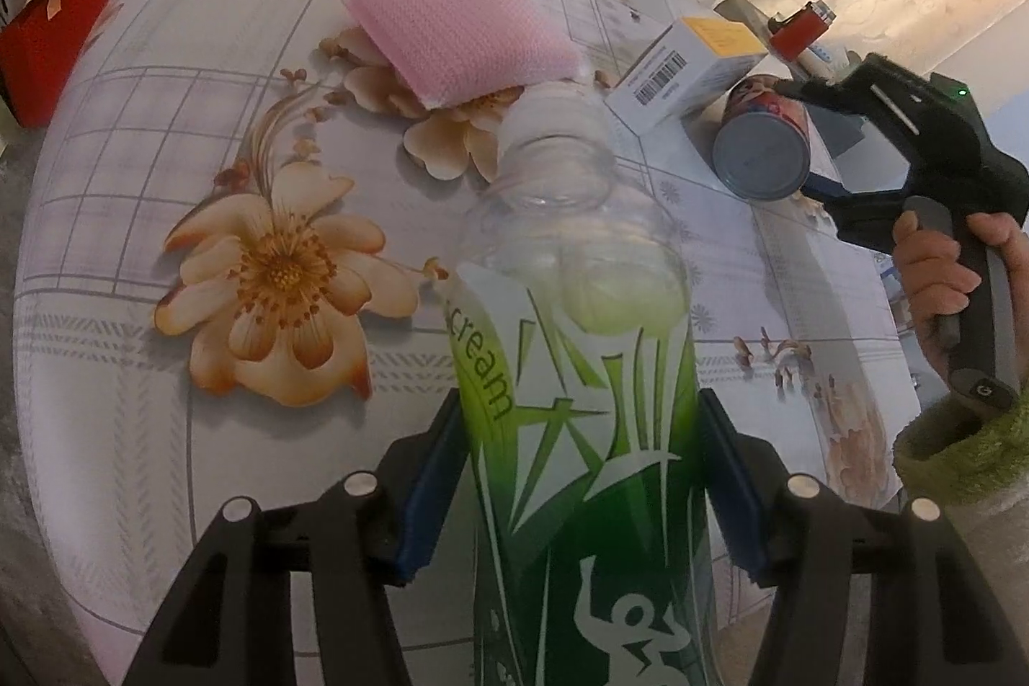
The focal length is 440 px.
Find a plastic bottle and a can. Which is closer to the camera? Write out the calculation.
Plastic bottle: at (568, 325), depth ~ 8.8 cm
Can: at (761, 153), depth ~ 24.9 cm
Depths: 8.8 < 24.9
Answer: plastic bottle
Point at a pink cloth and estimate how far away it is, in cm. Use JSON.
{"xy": [465, 32], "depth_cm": 16.1}
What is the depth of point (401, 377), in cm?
12.5
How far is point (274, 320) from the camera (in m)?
0.109
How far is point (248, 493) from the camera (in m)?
0.086
